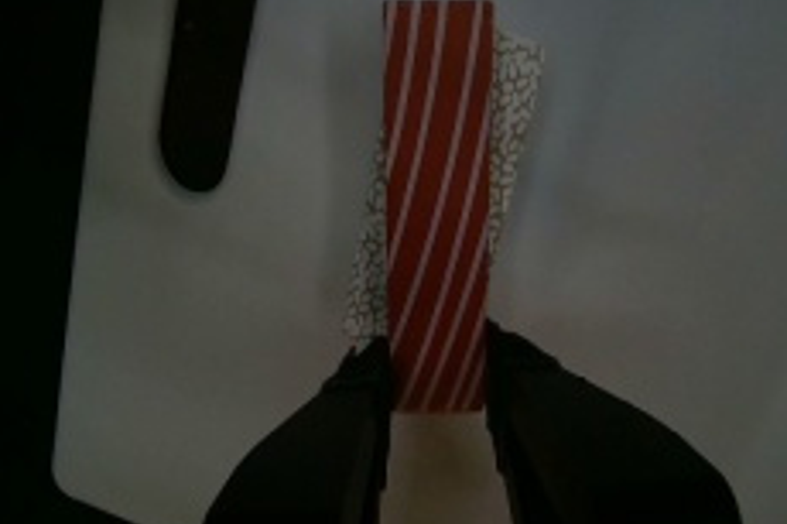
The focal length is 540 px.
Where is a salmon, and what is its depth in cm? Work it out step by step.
Pixel: (436, 183)
Edge pixels: (388, 205), (487, 205)
Size in the image = 487 - 388 = 99 px
Actual size ~ 2.4 cm
Depth = focal length * actual size / size in the image = 540 * 2.4 / 99 = 13.1 cm
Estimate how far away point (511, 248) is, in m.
0.17
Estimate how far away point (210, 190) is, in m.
0.17
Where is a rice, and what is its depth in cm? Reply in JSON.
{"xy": [508, 148], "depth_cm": 14.3}
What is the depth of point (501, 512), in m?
0.19
